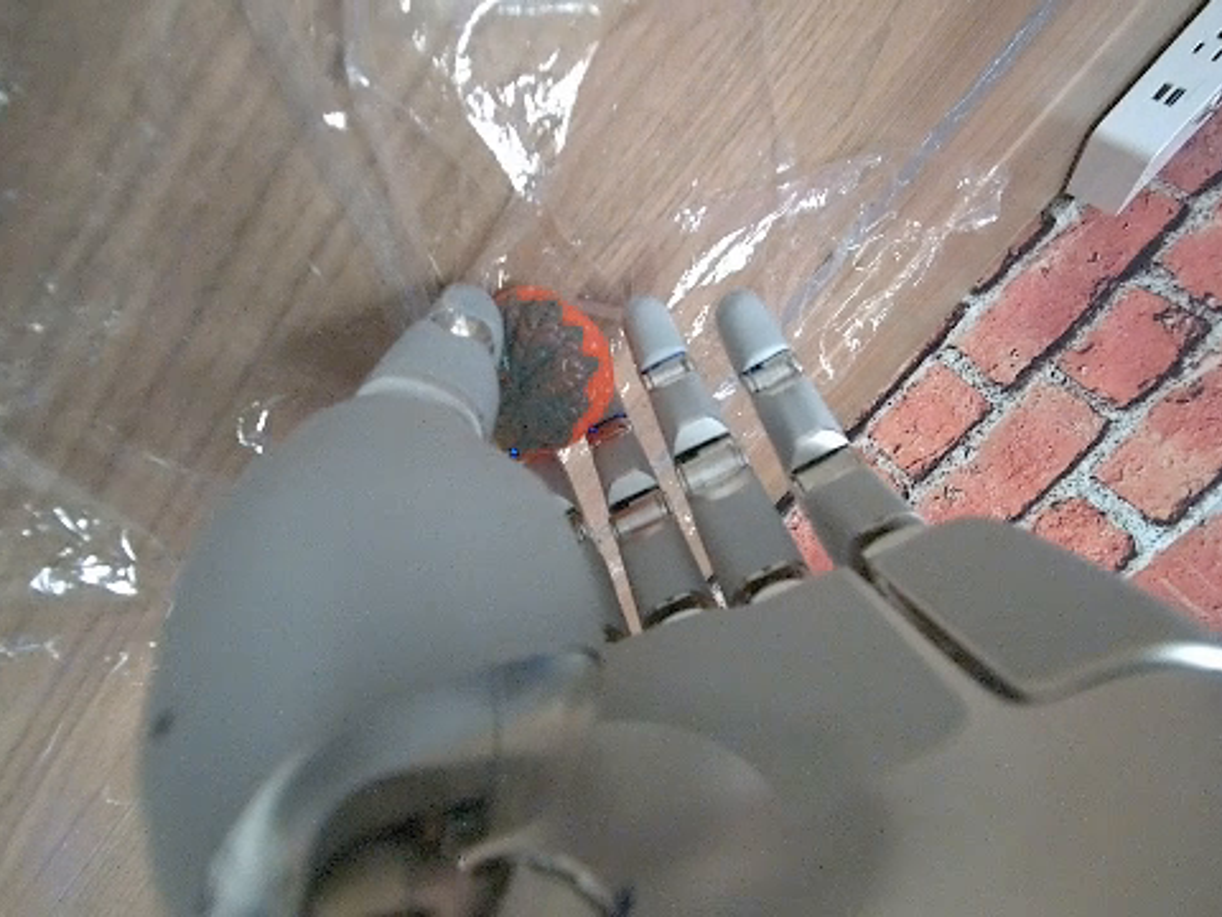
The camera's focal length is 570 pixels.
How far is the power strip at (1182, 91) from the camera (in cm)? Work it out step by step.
True size ≈ 4.5 cm
Edges: (1152, 65), (1203, 110)
Size in pixels = √((1203 - 1152)² + (110 - 65)²) = 68 px
Distance from the camera = focal length · true size / size in pixels = 570 · 4.5 / 68 = 37.7 cm
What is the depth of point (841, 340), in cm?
36.3
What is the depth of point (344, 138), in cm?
11.0
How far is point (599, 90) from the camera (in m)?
0.138
